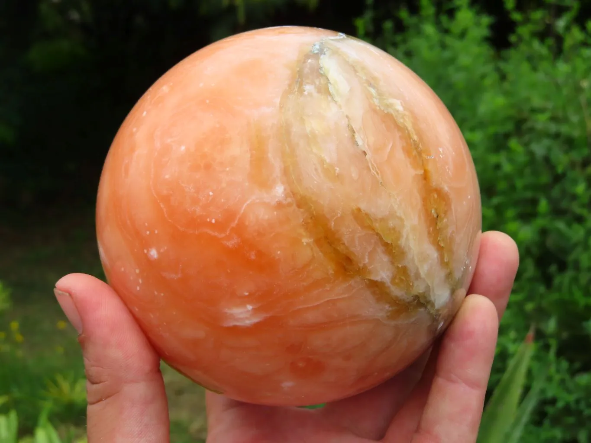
Would the orange calcite sphere make it through a 200 millimetres-wide passage? True or false? true
